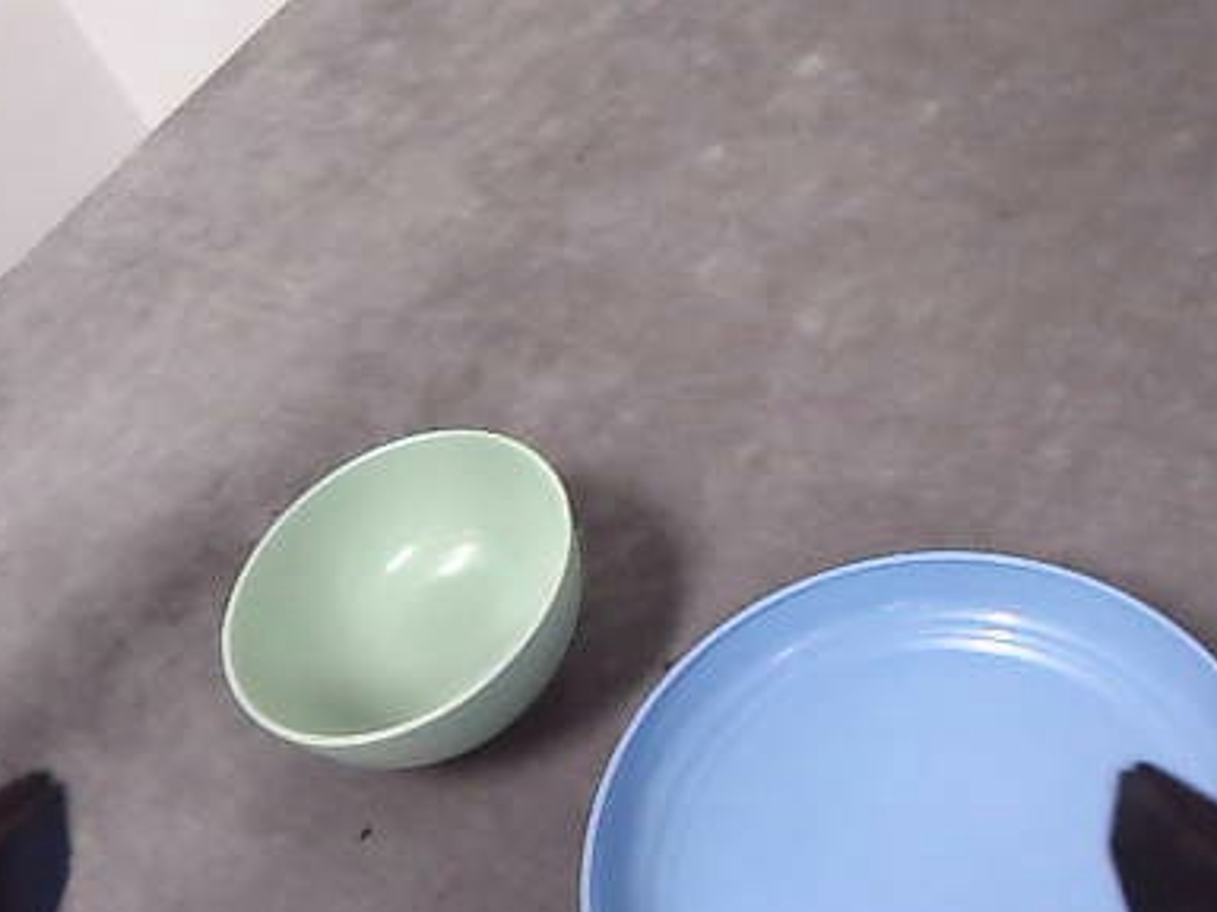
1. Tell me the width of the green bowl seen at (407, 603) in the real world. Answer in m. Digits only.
0.132
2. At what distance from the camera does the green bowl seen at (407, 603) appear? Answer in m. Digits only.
0.553
